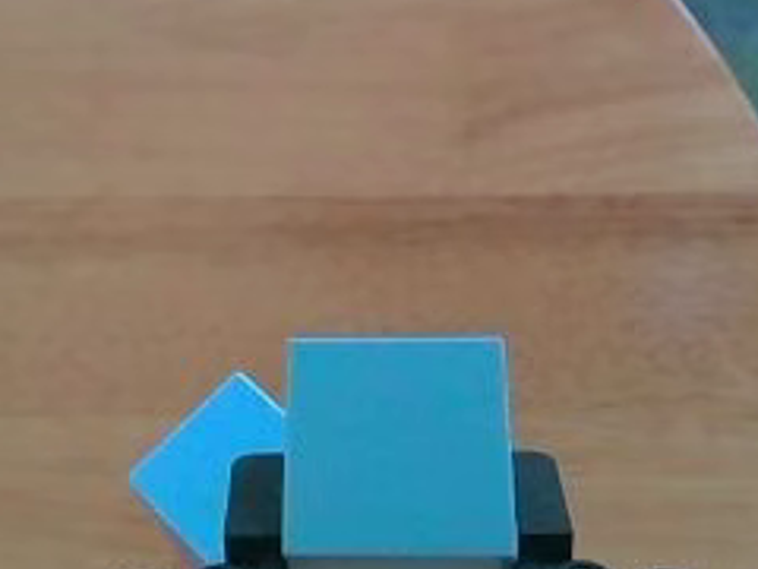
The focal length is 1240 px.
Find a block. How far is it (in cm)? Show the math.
Location: (399, 463)
Endpoints: (285, 467), (510, 467)
Span in the image = 510 - 285 = 225 px
Physical span ≈ 3.0 cm
Distance = focal length · physical span / span in the image = 1240 · 3.0 / 225 = 16.5 cm
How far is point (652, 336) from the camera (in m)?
0.30
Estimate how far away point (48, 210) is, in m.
0.34
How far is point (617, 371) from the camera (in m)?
0.30
